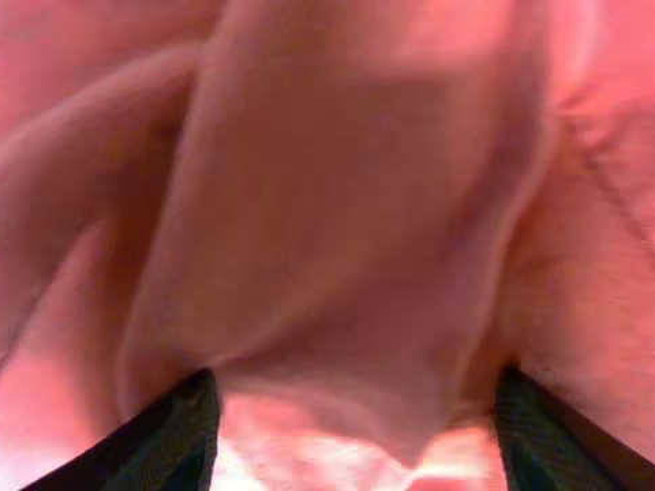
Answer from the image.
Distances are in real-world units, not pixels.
* **the spot at 348,77 to the spot at 89,134 straight line:** 0.060 metres
* **the spot at 348,77 z-depth:** 0.096 metres
* **depth of the spot at 220,85:** 0.098 metres
* **measured depth of the spot at 545,177:** 0.095 metres
* **dist the spot at 415,229 to the spot at 528,197:** 0.026 metres
* **Euclidean distance the spot at 444,220 to the spot at 220,85:** 0.058 metres
